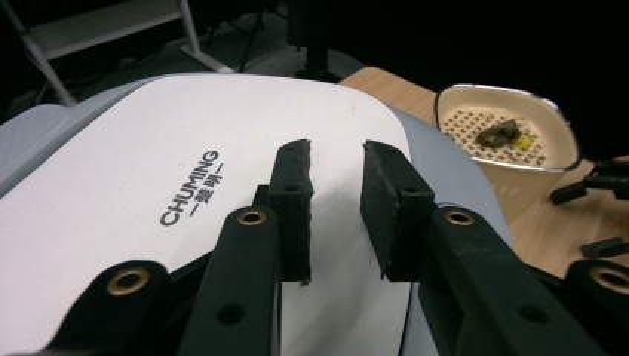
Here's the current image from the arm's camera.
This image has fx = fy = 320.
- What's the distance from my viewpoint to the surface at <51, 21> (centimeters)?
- 157.6 centimeters.
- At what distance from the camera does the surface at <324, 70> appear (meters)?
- 1.721 meters.
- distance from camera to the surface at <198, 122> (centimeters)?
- 15.0 centimeters.
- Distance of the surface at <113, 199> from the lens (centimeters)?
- 10.9 centimeters.
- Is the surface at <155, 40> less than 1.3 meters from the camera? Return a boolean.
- False
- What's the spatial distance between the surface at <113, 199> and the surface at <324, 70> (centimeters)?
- 171.9 centimeters.
